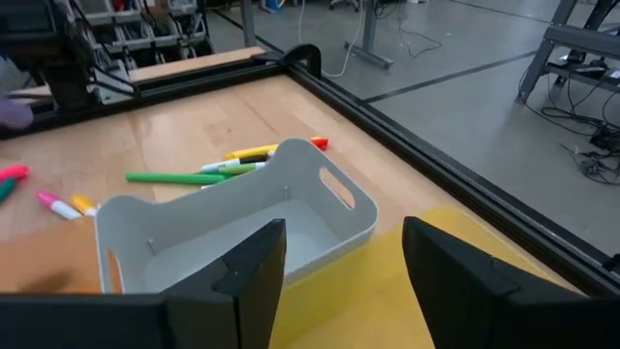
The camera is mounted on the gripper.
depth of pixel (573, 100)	2295 mm
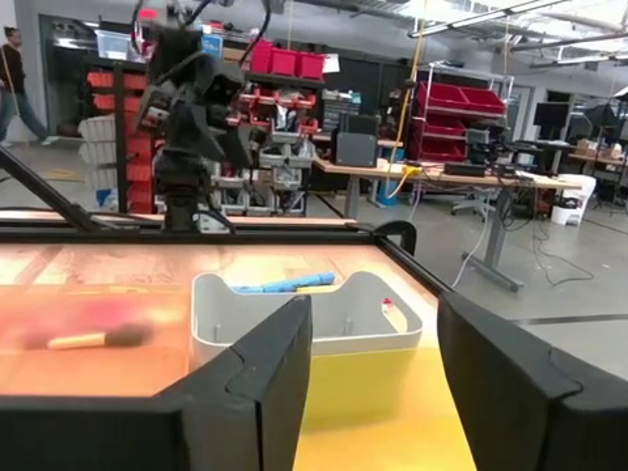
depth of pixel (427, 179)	2515 mm
